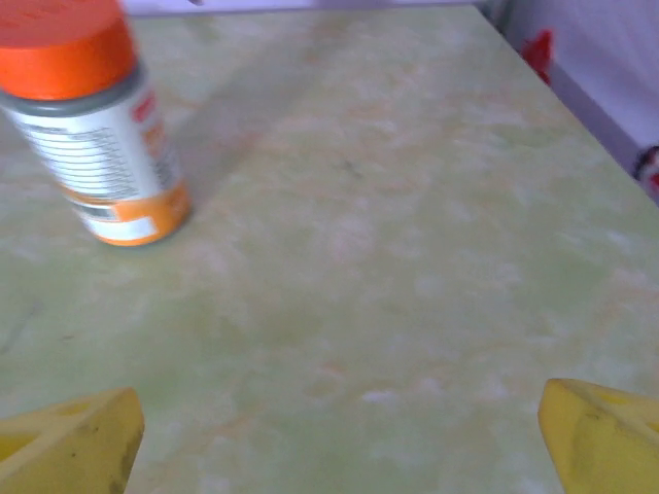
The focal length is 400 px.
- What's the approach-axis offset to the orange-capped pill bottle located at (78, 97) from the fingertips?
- Around 8 cm to go.
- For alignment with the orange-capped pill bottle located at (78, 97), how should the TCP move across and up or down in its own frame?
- The gripper should go 9 cm to the left and 6 cm up.
